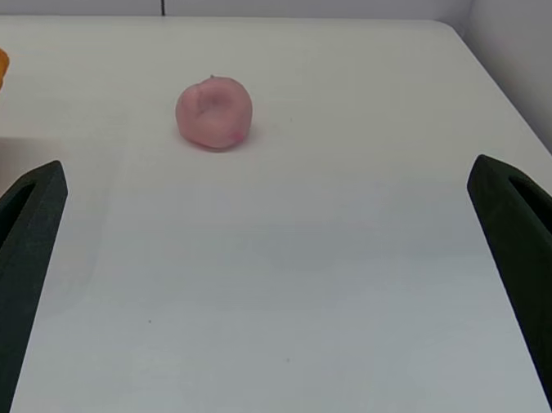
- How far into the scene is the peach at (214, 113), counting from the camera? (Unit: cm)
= 44.5
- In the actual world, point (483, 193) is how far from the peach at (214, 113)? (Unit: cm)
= 34.4
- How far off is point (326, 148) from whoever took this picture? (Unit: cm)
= 47.0
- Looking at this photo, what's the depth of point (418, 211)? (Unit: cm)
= 41.2
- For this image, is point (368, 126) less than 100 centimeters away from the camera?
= yes
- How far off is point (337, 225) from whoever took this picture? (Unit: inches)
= 15.5
